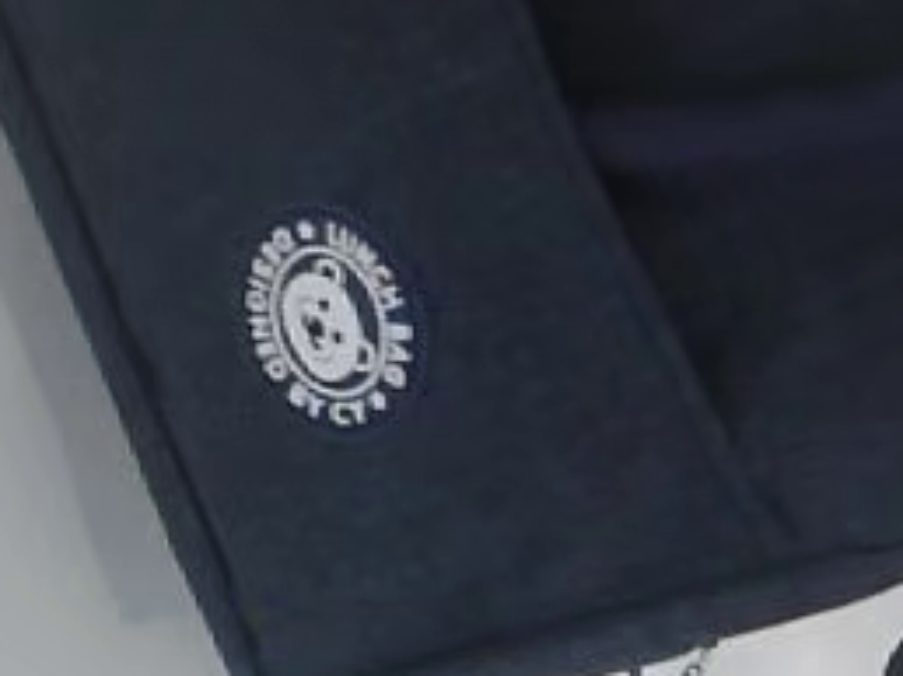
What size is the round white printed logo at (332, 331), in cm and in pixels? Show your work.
Actual size ≈ 3.3 cm
Opposite edges: (280, 226), (374, 414)
Size in the image = √((374 − 280)² + (414 − 226)²) = 210 px
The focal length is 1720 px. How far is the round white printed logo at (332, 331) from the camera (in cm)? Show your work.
Distance from the camera = focal length × actual size / size in the image = 1720 × 3.3 / 210 = 27.0 cm
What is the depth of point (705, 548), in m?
0.254
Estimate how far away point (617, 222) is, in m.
0.237
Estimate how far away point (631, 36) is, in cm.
22.7
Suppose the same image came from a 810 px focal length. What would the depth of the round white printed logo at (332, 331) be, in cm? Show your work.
Distance from the camera = focal length × actual size / size in the image = 810 × 3.3 / 210 = 12.7 cm
